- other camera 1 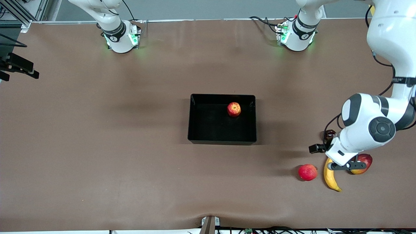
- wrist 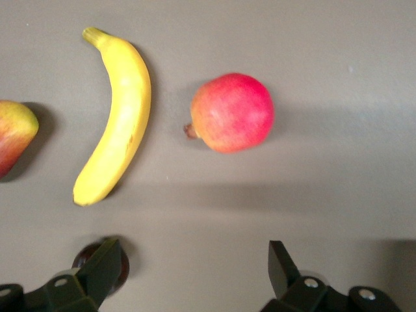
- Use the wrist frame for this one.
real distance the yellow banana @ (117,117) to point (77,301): 19.0 cm
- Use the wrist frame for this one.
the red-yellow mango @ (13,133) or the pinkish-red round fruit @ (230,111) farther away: the red-yellow mango
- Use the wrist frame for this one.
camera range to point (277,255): 13.1 cm
